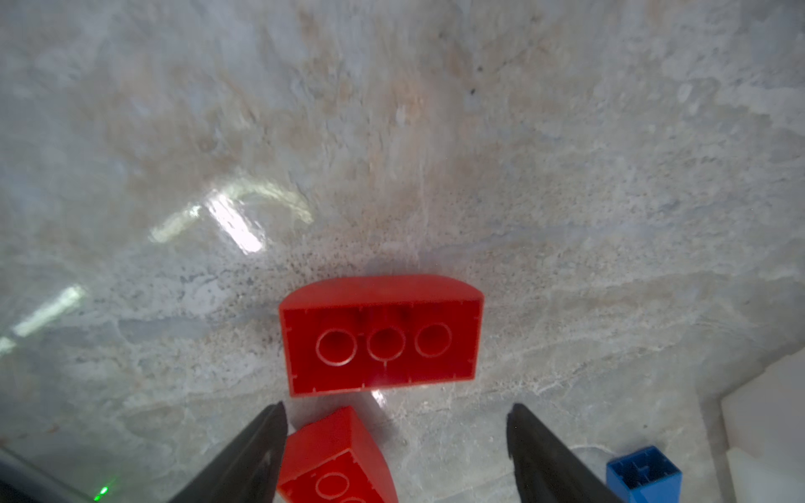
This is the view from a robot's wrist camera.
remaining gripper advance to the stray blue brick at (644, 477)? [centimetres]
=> 2.5 cm
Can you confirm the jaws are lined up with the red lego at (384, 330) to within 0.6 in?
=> no
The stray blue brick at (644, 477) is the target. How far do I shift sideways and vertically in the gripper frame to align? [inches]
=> right by 5.4 in / down by 3.4 in
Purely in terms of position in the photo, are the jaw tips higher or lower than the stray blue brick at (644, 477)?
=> higher
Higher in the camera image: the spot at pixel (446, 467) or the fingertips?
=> the fingertips
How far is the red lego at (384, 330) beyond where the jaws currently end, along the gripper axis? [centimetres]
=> 1.0 cm
